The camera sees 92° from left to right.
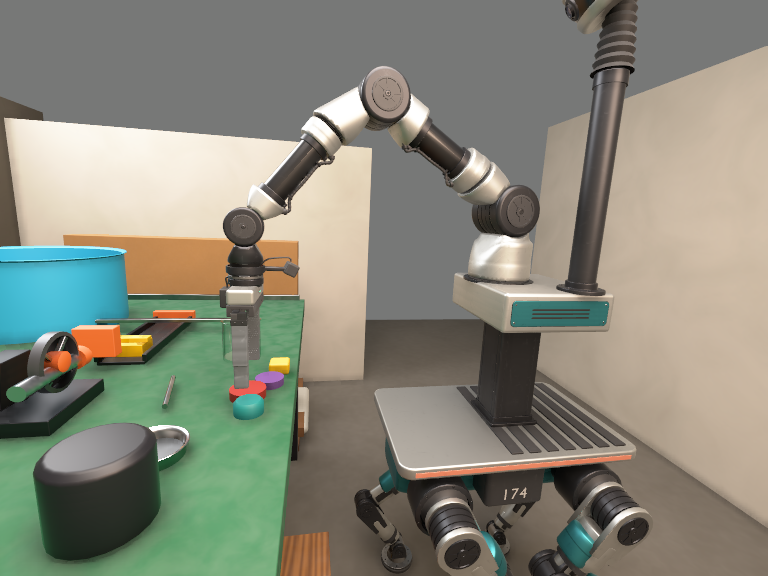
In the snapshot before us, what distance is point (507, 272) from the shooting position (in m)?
0.80

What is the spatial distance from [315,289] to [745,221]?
208.7cm

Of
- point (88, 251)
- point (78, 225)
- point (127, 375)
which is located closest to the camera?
point (127, 375)

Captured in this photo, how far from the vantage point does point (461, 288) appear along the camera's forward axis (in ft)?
2.97

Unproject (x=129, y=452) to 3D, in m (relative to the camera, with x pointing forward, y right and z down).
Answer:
(0.405, -0.278, 0.179)

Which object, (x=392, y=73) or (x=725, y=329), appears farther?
(x=725, y=329)

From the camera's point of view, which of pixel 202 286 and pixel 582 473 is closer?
pixel 582 473

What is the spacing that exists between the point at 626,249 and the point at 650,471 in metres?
1.11

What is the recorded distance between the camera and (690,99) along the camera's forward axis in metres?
1.71

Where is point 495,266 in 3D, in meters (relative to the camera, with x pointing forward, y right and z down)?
(0.804, 0.241, -0.047)

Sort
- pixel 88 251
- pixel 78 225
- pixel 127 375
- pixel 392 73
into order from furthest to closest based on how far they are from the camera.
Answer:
pixel 78 225, pixel 88 251, pixel 127 375, pixel 392 73

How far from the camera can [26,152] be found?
1.94 meters

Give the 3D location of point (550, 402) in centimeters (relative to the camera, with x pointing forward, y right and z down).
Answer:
(101.5, 45.5, 31.3)

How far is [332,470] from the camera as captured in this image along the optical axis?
1612mm

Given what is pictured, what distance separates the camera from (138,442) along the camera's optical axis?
1.388 feet

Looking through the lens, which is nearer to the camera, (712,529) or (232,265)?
(232,265)

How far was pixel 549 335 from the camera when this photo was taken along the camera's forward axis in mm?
2703

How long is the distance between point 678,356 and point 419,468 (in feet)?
5.48

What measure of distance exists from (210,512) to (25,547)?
7.11 inches

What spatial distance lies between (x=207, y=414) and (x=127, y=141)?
2.00 m

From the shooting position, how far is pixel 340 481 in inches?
60.92

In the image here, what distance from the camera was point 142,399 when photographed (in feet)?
2.35

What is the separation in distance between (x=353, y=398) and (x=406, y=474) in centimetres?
158.1
